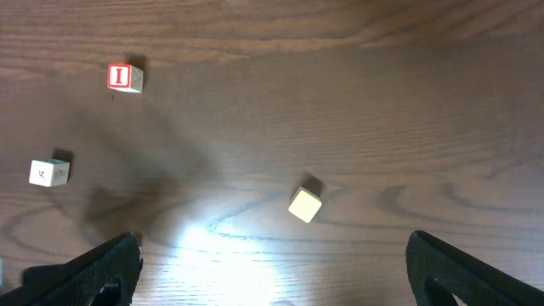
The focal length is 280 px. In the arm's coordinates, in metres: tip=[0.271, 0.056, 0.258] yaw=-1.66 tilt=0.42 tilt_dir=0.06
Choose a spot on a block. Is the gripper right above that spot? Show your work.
Block: pixel (49, 169)
Where the gripper would land: (284, 176)
Error right in the image ≈ -0.304 m
Error up in the image ≈ 0.008 m
Image right, in the arm's axes = (cos(yaw), sin(yaw)) = (cos(-1.66), sin(-1.66)) = (-0.089, -0.996)
Image up, in the arm's axes = (-sin(yaw), cos(yaw)) = (0.996, -0.089)
Move = error right × image right + error up × image up = -0.304 × (-0.089, -0.996) + 0.008 × (0.996, -0.089) = (0.035, 0.302) m
Goal = tip + move = (0.271, 0.056) + (0.035, 0.302) = (0.306, 0.358) m
Distance to move = √(0.035² + 0.302²) = 0.304 m
Lined up (within 0.02 m)? 0.304 ≥ 0.02, so no
